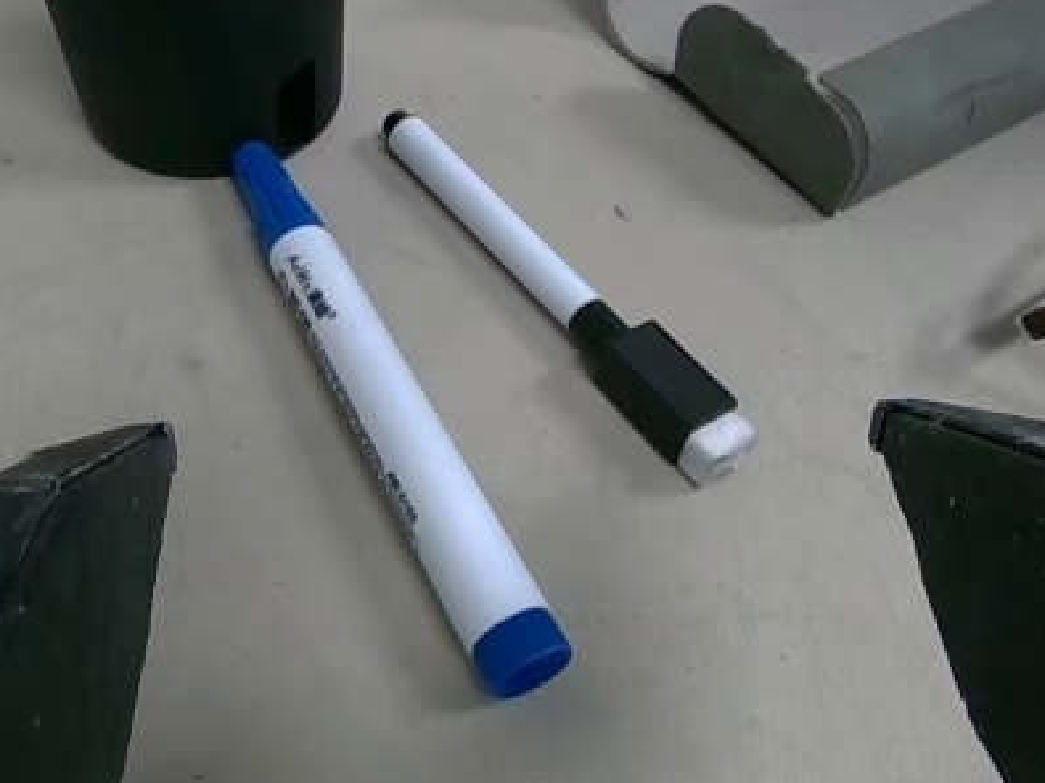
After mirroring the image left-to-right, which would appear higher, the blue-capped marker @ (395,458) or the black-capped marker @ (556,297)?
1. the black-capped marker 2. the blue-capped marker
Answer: 1
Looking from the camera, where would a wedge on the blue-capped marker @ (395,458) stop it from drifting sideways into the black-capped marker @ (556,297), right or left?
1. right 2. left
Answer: 1
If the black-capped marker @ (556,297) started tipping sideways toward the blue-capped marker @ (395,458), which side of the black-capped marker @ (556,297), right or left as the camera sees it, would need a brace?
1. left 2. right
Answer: 1
